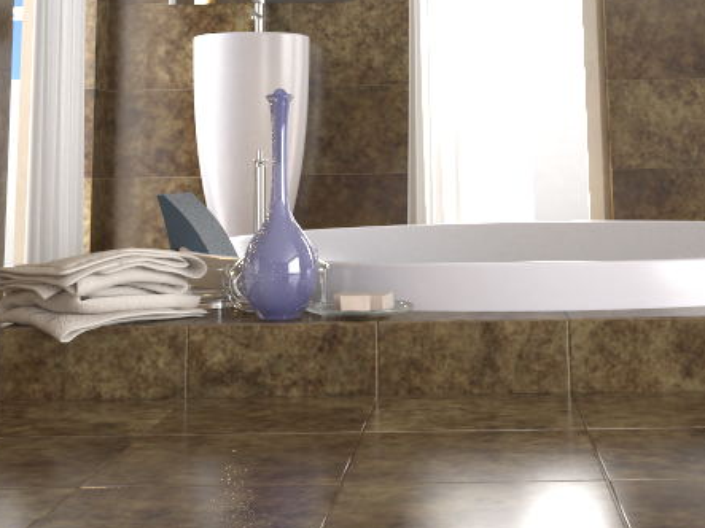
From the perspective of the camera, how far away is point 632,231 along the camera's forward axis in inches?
166

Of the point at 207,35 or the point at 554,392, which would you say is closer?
the point at 554,392

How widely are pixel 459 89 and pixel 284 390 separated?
3.28m

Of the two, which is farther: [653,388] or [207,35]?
[207,35]

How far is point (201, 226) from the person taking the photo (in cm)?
353

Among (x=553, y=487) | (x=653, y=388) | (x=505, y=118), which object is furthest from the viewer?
(x=505, y=118)

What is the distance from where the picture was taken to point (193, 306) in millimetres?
2651

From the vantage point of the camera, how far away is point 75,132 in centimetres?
516

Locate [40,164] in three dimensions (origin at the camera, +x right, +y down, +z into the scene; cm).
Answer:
(-104, -34, 474)

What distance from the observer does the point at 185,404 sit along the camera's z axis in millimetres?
2486

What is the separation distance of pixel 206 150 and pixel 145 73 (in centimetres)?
58

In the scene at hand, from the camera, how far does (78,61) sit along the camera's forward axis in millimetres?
5187

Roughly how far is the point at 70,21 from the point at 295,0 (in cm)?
103

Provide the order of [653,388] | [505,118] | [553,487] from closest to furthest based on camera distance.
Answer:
[553,487] < [653,388] < [505,118]

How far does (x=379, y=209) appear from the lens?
5.71m

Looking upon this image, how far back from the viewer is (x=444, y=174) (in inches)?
222

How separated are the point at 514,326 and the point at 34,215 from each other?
2.62 m

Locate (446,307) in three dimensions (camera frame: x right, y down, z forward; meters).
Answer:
(0.18, 0.08, 2.66)

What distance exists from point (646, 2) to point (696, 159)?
0.67 m

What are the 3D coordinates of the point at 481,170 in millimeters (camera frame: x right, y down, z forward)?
(517, -366, 5620)

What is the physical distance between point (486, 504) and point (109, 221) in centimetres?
427

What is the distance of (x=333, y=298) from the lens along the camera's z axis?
8.54ft

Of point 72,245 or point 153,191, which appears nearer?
point 72,245
